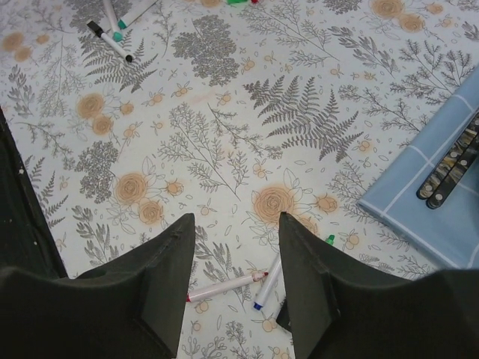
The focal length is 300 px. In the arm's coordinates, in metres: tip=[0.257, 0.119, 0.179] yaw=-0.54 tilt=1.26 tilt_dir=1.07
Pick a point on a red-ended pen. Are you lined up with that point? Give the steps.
Red-ended pen: pixel (203, 293)
Spot straight below the gripper: (259, 261)
Error right in the picture ≈ -0.055 m
Error up in the picture ≈ -0.032 m
Picture right, in the arm's axes = (cos(yaw), sin(yaw)) = (cos(-0.54), sin(-0.54)) = (0.858, -0.514)
Picture up, in the arm's axes = (-sin(yaw), cos(yaw)) = (0.514, 0.858)
Move = error right * picture right + error up * picture up = -0.055 * (0.858, -0.514) + (-0.032) * (0.514, 0.858) = (-0.064, 0.001) m
New position = tip + move = (0.257, 0.119) + (-0.064, 0.001) = (0.193, 0.120) m
Distance to move = sqrt((-0.064)^2 + 0.001^2) = 0.064 m
Lined up (within 0.02 m)? 0.064 >= 0.02, so no
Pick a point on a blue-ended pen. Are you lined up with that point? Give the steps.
Blue-ended pen: pixel (275, 271)
Spot straight below the gripper: (259, 261)
Error right in the picture ≈ 0.016 m
Error up in the picture ≈ -0.010 m
Picture right, in the arm's axes = (cos(yaw), sin(yaw)) = (cos(-0.54), sin(-0.54)) = (0.858, -0.514)
Picture up, in the arm's axes = (-sin(yaw), cos(yaw)) = (0.514, 0.858)
Move = error right * picture right + error up * picture up = 0.016 * (0.858, -0.514) + (-0.010) * (0.514, 0.858) = (0.009, -0.017) m
New position = tip + move = (0.257, 0.119) + (0.009, -0.017) = (0.266, 0.102) m
Distance to move = sqrt(0.009^2 + (-0.017)^2) = 0.019 m
Lined up (within 0.02 m)? 0.019 < 0.02, so yes
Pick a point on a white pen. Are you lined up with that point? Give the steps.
White pen: pixel (95, 28)
Spot straight below the gripper: (259, 261)
Error right in the picture ≈ -0.239 m
Error up in the picture ≈ 0.342 m
Picture right, in the arm's axes = (cos(yaw), sin(yaw)) = (cos(-0.54), sin(-0.54)) = (0.858, -0.514)
Picture up, in the arm's axes = (-sin(yaw), cos(yaw)) = (0.514, 0.858)
Move = error right * picture right + error up * picture up = -0.239 * (0.858, -0.514) + 0.342 * (0.514, 0.858) = (-0.029, 0.416) m
New position = tip + move = (0.257, 0.119) + (-0.029, 0.416) = (0.228, 0.535) m
Distance to move = sqrt((-0.029)^2 + 0.416^2) = 0.417 m
Lined up (within 0.02 m)? 0.417 >= 0.02, so no
